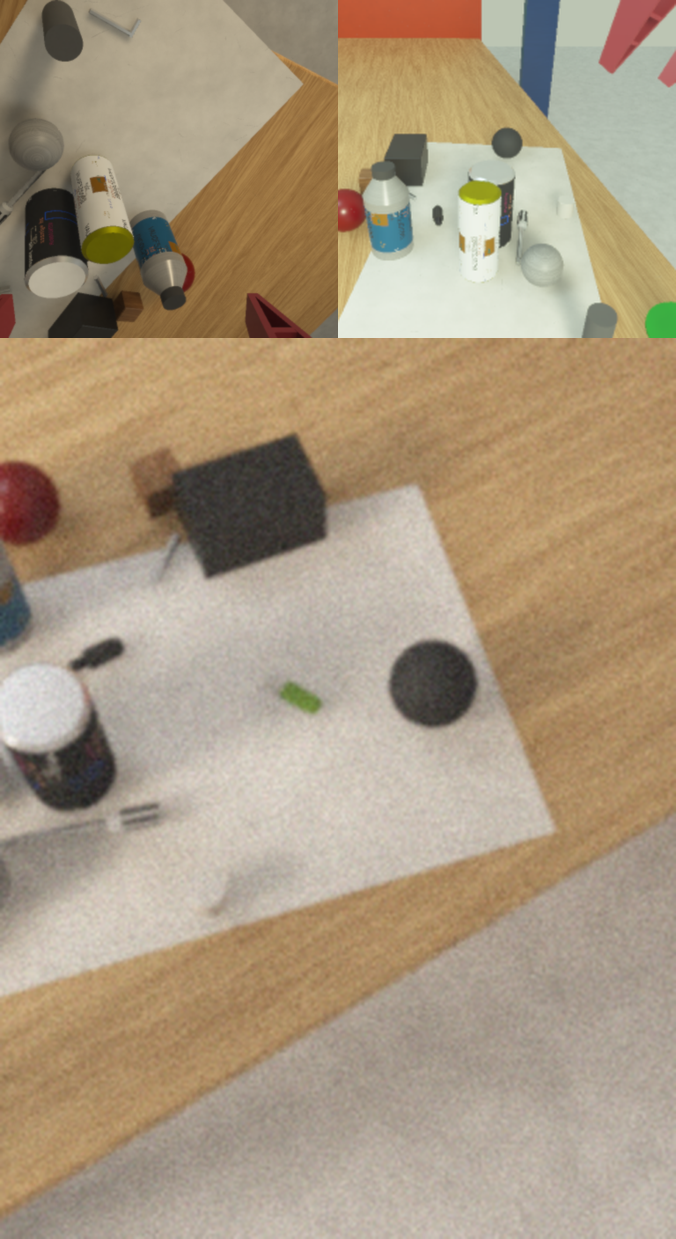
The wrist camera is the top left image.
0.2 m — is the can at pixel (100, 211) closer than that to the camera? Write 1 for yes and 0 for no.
0
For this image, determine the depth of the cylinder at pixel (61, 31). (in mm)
~298 mm
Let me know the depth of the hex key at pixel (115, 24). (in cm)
~37.8 cm
